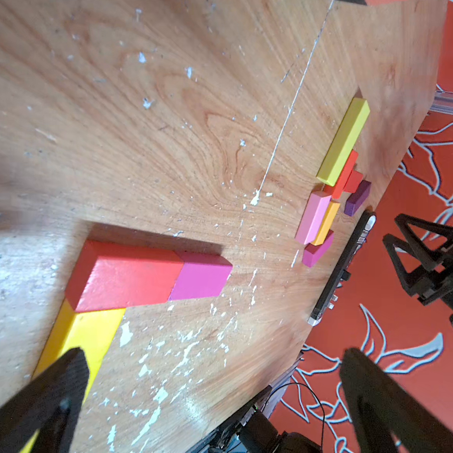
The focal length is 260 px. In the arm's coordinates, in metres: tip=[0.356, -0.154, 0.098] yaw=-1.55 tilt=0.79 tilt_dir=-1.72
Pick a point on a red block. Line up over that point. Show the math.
Red block: pixel (121, 276)
Going straight down, the gripper lands at: (123, 266)
Offset right in the picture ≈ -0.002 m
Offset up in the picture ≈ -0.005 m
Picture right, in the arm's axes = (cos(yaw), sin(yaw)) = (cos(-1.55), sin(-1.55)) = (0.021, -1.000)
Picture up, in the arm's axes = (-sin(yaw), cos(yaw)) = (1.000, 0.021)
Move = offset right × picture right + offset up × picture up = -0.002 × (0.021, -1.000) + (-0.005) × (1.000, 0.021) = (-0.005, 0.002) m
Goal = tip + move = (0.356, -0.154) + (-0.005, 0.002) = (0.351, -0.152) m
Length of the move = √((-0.005)² + 0.002²) = 0.005 m
Lined up before moving (within 0.02 m)? 0.005 < 0.02, so yes
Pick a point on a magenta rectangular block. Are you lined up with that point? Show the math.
Magenta rectangular block: pixel (320, 199)
Going straight down, the gripper lands at: (123, 266)
Offset right in the picture ≈ 0.234 m
Offset up in the picture ≈ -0.059 m, ignoring height (the point only appears above the landing spot because of the viewpoint)
Picture right, in the arm's axes = (cos(yaw), sin(yaw)) = (cos(-1.55), sin(-1.55)) = (0.021, -1.000)
Picture up, in the arm's axes = (-sin(yaw), cos(yaw)) = (1.000, 0.021)
Move = offset right × picture right + offset up × picture up = 0.234 × (0.021, -1.000) + (-0.059) × (1.000, 0.021) = (-0.054, -0.235) m
Goal = tip + move = (0.356, -0.154) + (-0.054, -0.235) = (0.302, -0.389) m
Length of the move = √((-0.054)² + (-0.235)²) = 0.241 m
Lined up (within 0.02 m)? 0.241 ≥ 0.02, so no
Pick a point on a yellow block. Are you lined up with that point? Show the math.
Yellow block: pixel (359, 110)
Going straight down, the gripper lands at: (123, 266)
Offset right in the picture ≈ 0.280 m
Offset up in the picture ≈ 0.025 m
Picture right, in the arm's axes = (cos(yaw), sin(yaw)) = (cos(-1.55), sin(-1.55)) = (0.021, -1.000)
Picture up, in the arm's axes = (-sin(yaw), cos(yaw)) = (1.000, 0.021)
Move = offset right × picture right + offset up × picture up = 0.280 × (0.021, -1.000) + 0.025 × (1.000, 0.021) = (0.031, -0.279) m
Goal = tip + move = (0.356, -0.154) + (0.031, -0.279) = (0.387, -0.433) m
Length of the move = √(0.031² + (-0.279)²) = 0.281 m
Lined up (within 0.02 m)? 0.281 ≥ 0.02, so no
